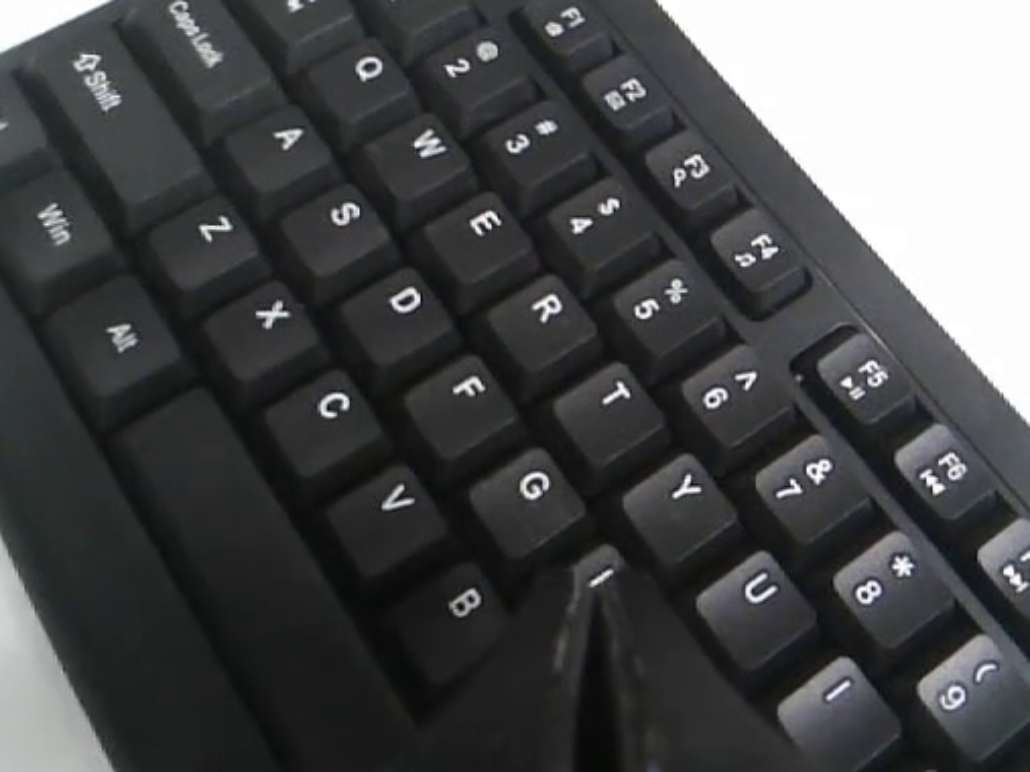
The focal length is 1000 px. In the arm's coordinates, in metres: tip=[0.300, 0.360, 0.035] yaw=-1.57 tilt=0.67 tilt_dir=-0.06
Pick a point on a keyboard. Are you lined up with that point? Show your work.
Keyboard: pixel (411, 291)
Where the gripper would land if it went straight down: (576, 703)
Offset right in the picture ≈ -0.029 m
Offset up in the picture ≈ 0.066 m
Picture right, in the arm's axes = (cos(yaw), sin(yaw)) = (cos(-1.57), sin(-1.57)) = (0.001, -1.000)
Picture up, in the arm's axes = (-sin(yaw), cos(yaw)) = (1.000, 0.001)
Move = offset right × picture right + offset up × picture up = -0.029 × (0.001, -1.000) + 0.066 × (1.000, 0.001) = (0.066, 0.029) m
Goal = tip + move = (0.300, 0.360) + (0.066, 0.029) = (0.366, 0.389) m
Distance to move = √(0.066² + 0.029²) = 0.072 m
Lined up (within 0.02 m)? 0.072 ≥ 0.02, so no
